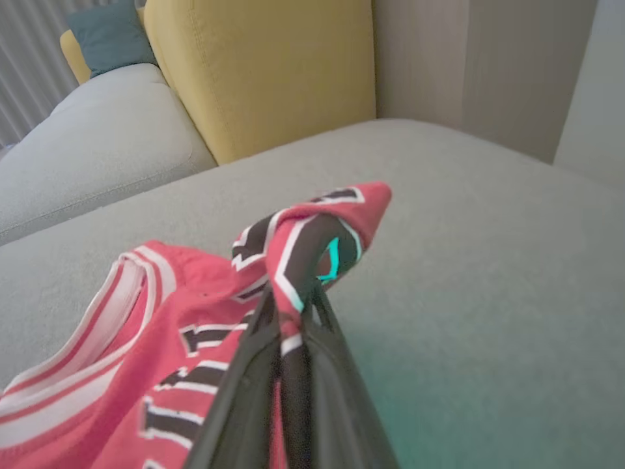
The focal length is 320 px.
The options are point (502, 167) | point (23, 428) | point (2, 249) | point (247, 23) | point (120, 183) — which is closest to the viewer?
point (23, 428)

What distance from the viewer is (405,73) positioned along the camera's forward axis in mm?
549

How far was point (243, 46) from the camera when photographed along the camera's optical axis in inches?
18.81

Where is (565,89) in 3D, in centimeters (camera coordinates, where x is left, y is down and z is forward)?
(-41.9, -24.0, 56.5)

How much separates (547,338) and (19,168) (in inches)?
35.54

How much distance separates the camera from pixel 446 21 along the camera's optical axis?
0.45 m

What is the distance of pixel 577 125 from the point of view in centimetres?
59.0

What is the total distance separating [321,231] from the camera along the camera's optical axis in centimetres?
10.1

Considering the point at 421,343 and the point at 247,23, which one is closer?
the point at 421,343

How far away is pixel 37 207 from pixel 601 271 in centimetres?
72.7

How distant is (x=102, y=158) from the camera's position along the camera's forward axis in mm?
600

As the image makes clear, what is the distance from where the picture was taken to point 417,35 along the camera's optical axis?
1.643ft

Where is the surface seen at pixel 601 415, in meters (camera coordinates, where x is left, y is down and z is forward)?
(-0.127, 0.079, 0.137)

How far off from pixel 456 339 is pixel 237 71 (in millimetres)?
477

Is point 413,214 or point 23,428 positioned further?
point 413,214

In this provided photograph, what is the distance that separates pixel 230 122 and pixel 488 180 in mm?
405

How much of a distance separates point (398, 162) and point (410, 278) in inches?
6.56

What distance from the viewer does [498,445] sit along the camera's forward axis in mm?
134

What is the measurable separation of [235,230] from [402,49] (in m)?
0.44

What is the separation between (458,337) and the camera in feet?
0.57

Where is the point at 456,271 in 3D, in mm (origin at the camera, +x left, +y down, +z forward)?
(-92, 24, 210)

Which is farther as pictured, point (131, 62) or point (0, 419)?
point (131, 62)

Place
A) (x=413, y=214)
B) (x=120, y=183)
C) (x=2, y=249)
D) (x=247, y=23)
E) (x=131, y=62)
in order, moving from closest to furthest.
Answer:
(x=413, y=214) → (x=2, y=249) → (x=247, y=23) → (x=120, y=183) → (x=131, y=62)
